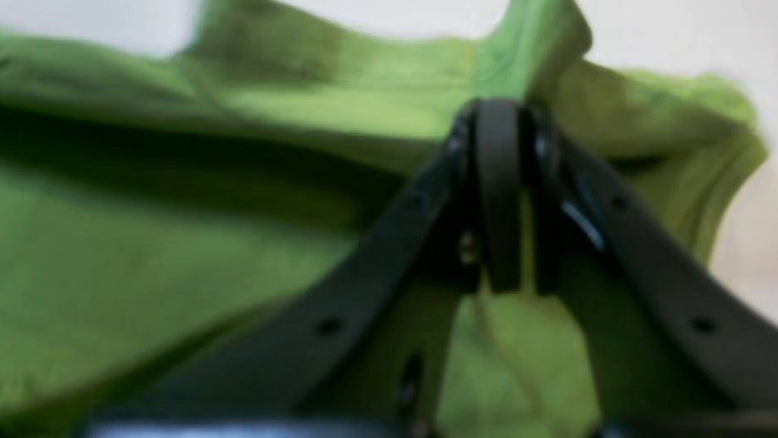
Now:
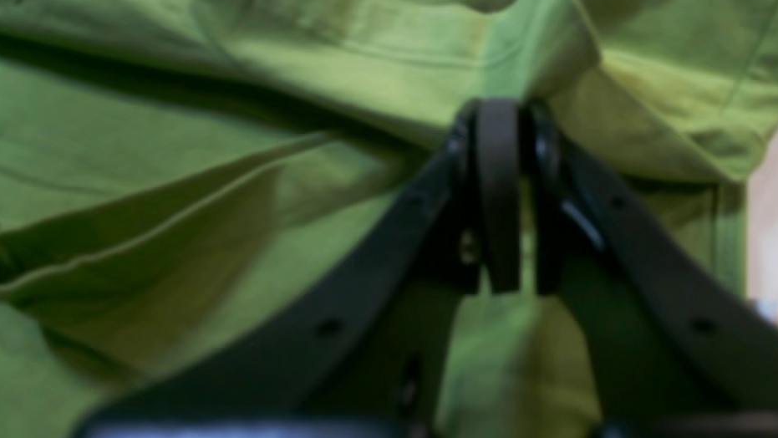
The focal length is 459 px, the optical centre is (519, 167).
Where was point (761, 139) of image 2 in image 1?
hidden
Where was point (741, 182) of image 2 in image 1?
hidden
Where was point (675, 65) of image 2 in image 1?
hidden
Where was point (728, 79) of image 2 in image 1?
hidden
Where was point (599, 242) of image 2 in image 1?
on the gripper
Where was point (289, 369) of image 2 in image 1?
on the gripper
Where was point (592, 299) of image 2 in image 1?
on the gripper
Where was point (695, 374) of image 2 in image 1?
on the gripper
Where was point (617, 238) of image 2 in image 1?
on the gripper
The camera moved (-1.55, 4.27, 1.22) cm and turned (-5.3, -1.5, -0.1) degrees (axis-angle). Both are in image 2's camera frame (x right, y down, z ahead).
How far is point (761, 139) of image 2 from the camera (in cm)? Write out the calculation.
In image 1: hidden, so can't triangulate
Depth ≈ 14.4 cm
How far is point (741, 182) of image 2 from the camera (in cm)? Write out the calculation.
In image 1: hidden, so can't triangulate
Depth ≈ 14.0 cm
